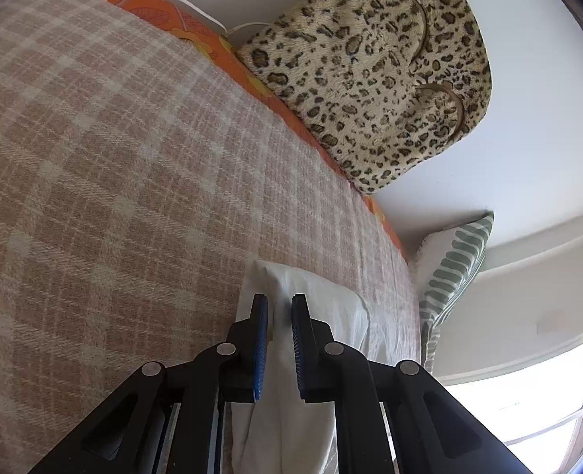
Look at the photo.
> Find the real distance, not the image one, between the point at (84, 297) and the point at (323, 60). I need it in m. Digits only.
0.325
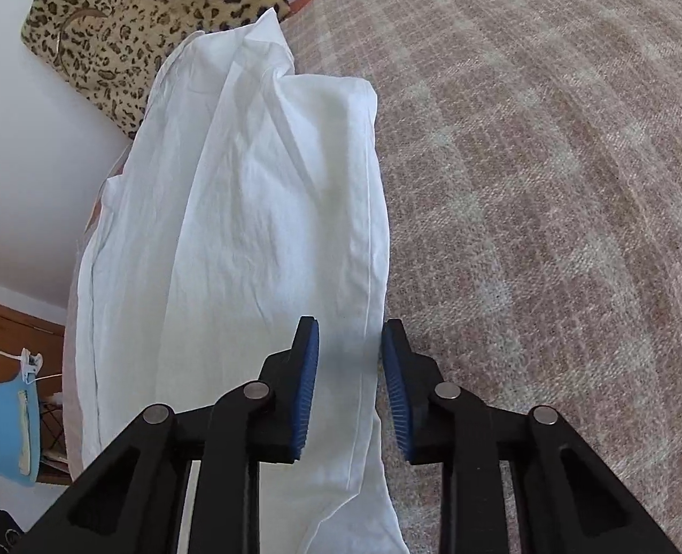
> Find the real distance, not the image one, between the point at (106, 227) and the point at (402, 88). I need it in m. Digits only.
0.422
